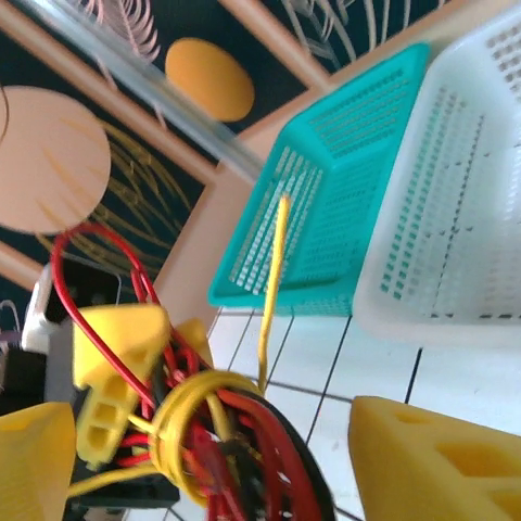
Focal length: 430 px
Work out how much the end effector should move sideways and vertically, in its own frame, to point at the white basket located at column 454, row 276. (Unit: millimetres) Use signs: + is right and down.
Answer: 238, 117
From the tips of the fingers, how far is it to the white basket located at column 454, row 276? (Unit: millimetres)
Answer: 393
